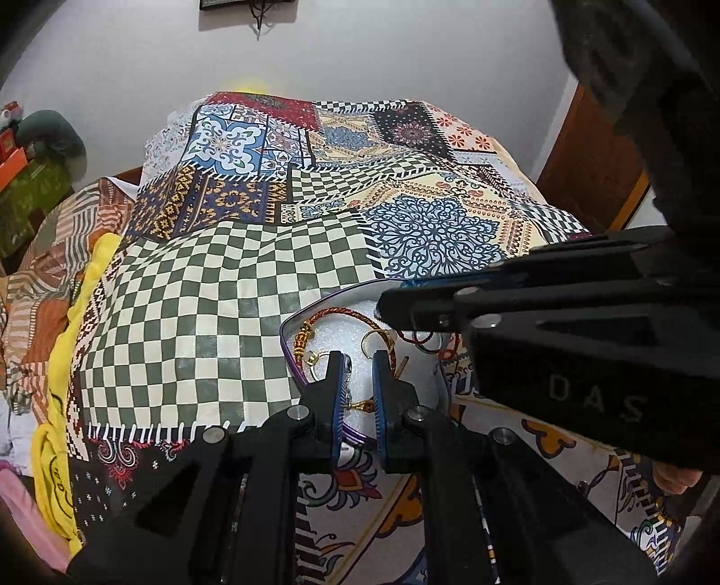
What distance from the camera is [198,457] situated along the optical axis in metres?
0.05

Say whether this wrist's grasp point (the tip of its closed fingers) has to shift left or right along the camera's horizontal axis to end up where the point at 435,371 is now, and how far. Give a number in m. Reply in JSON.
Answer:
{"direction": "right", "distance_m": 0.042}

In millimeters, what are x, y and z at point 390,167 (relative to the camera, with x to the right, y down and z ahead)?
(39, -160, 334)

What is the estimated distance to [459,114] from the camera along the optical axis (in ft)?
4.22

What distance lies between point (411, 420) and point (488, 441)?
0.02m

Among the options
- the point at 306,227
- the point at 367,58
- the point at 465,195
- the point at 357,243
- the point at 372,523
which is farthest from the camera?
the point at 367,58

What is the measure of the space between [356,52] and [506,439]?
1.39 m

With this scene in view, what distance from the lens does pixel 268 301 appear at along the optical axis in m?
0.18

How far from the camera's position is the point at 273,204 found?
29.6 cm

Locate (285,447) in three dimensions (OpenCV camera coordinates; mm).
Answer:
(-20, 41, 62)

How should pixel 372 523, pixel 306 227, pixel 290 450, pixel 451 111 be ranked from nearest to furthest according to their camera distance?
pixel 290 450 < pixel 372 523 < pixel 306 227 < pixel 451 111

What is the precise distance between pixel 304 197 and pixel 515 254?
24.5 centimetres

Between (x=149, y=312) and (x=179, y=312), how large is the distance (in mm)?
28

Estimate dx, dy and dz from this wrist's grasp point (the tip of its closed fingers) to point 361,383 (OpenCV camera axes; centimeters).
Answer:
(0.0, 1.5, 1.1)

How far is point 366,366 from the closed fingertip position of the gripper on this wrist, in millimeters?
19

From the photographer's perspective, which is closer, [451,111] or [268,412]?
[268,412]

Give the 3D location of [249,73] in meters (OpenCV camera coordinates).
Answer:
(-0.480, -0.930, 0.841)

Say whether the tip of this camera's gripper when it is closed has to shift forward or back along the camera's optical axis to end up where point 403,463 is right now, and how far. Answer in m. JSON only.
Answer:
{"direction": "back", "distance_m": 0.066}

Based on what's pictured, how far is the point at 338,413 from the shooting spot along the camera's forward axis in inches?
3.22

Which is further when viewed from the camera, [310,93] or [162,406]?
[310,93]

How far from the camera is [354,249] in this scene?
214 millimetres

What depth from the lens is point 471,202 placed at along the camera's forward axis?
26.9cm

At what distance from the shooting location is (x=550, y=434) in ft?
0.36

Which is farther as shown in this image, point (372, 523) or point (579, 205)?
point (579, 205)

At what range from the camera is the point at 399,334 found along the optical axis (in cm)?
15.9

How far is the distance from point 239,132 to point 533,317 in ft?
1.49

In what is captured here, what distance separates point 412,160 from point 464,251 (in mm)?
188
